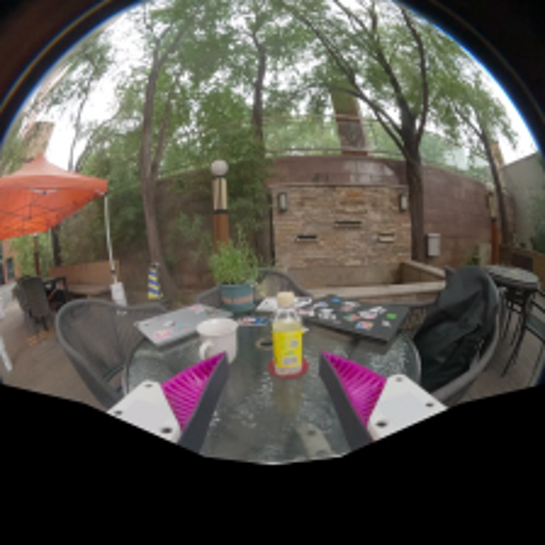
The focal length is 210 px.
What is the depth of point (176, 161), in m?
2.828
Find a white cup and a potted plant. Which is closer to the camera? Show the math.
White cup: pixel (217, 336), depth ~ 42.8 cm
Potted plant: pixel (234, 266), depth ~ 77.6 cm
Compare the depths: 42.8 < 77.6
Closer: white cup
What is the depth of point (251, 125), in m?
2.759
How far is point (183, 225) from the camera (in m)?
2.605
